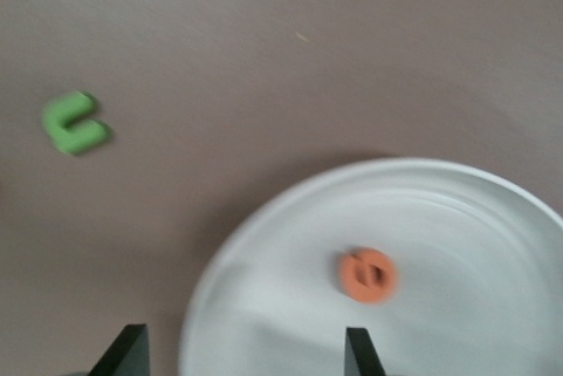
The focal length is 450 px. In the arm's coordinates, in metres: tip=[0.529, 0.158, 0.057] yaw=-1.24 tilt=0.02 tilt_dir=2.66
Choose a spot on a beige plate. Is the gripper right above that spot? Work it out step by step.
Beige plate: at (534, 250)
Going straight down, the gripper lands at: (257, 292)
Error right in the picture ~ 0.129 m
Error up in the picture ~ 0.021 m
Picture right, in the arm's axes = (cos(yaw), sin(yaw)) = (cos(-1.24), sin(-1.24)) = (0.325, -0.946)
Picture up, in the arm's axes = (-sin(yaw), cos(yaw)) = (0.946, 0.325)
Move = error right * picture right + error up * picture up = 0.129 * (0.325, -0.946) + 0.021 * (0.946, 0.325) = (0.062, -0.115) m
Target = tip + move = (0.529, 0.158) + (0.062, -0.115) = (0.591, 0.043) m
Length of the move = sqrt(0.062**2 + (-0.115)**2) = 0.131 m
Lined up (within 0.02 m)? 0.131 >= 0.02, so no
